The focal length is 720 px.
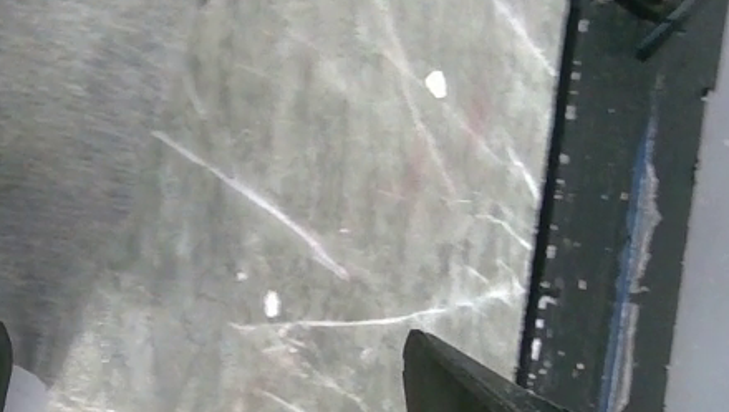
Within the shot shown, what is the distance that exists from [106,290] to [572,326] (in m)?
0.227

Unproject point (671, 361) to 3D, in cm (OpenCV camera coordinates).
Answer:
(15.8, 8.3, 40.2)

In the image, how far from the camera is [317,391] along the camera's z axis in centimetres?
24.2

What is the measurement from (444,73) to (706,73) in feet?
0.641

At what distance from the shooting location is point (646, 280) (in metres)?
0.378

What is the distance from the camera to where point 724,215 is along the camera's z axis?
1.435 feet

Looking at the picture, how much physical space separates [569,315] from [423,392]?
0.726ft

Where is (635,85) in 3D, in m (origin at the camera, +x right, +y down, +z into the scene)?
(0.124, -0.056, 0.368)

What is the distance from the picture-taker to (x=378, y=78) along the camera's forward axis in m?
0.258

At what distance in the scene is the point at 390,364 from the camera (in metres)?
0.266

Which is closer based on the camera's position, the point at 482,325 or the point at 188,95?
the point at 188,95

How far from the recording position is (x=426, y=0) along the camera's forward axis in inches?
10.76

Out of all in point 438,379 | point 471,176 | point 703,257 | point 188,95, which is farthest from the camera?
point 703,257

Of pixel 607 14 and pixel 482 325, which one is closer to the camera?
pixel 482 325

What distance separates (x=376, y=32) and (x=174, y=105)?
0.085m

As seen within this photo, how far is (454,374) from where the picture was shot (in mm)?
118

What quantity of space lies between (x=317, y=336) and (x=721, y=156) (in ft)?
0.941

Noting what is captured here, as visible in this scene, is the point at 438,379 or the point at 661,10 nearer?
the point at 438,379

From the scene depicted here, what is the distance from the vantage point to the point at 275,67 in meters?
0.227

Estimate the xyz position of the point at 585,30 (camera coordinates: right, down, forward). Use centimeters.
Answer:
(9.4, -7.6, 34.2)

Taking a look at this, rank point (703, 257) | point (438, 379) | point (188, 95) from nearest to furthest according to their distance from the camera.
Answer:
1. point (438, 379)
2. point (188, 95)
3. point (703, 257)

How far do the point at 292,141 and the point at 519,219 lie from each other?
0.402 feet

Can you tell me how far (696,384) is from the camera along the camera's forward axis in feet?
1.391
